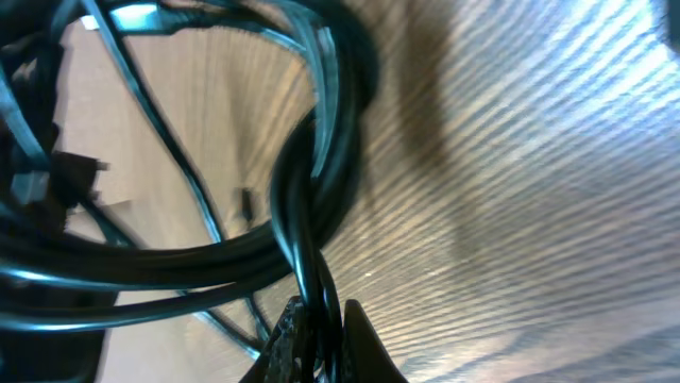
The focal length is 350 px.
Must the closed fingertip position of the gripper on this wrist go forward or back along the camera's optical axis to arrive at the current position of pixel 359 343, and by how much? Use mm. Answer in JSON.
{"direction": "back", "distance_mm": 27}

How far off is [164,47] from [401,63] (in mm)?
291

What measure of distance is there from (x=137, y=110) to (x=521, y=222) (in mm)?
538

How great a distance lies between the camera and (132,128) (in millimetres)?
571

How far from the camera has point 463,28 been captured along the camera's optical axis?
0.107 meters

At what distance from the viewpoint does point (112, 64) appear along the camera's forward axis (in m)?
0.544

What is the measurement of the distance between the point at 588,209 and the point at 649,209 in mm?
13

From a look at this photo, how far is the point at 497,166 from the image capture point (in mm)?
112

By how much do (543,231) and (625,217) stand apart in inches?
0.83

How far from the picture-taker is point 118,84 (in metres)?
0.579

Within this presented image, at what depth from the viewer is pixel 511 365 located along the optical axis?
0.129 meters

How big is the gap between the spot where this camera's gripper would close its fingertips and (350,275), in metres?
0.101

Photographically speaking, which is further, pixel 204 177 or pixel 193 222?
pixel 193 222

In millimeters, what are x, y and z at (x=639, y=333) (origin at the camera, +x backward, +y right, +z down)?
(-94, 83, 40)

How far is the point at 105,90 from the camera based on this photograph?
0.581 metres

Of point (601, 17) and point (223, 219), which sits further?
point (223, 219)

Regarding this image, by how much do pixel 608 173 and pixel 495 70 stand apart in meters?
0.042

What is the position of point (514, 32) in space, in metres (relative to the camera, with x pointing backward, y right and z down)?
(-0.096, 0.050, -0.044)

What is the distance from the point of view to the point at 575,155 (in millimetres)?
94

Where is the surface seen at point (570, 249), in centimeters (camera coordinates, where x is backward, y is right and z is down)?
(-10.2, 6.9, 1.8)

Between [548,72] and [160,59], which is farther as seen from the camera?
[160,59]

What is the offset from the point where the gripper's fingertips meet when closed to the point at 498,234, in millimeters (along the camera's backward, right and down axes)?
(-23, 56, -19)

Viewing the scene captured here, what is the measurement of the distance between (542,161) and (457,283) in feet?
0.198

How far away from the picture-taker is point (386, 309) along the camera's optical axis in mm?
178

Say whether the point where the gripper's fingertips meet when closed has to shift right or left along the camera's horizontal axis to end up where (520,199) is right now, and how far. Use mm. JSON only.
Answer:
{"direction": "right", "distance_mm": 58}

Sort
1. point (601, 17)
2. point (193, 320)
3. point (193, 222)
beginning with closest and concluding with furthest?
point (601, 17) → point (193, 222) → point (193, 320)

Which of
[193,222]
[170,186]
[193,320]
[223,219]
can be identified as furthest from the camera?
[193,320]
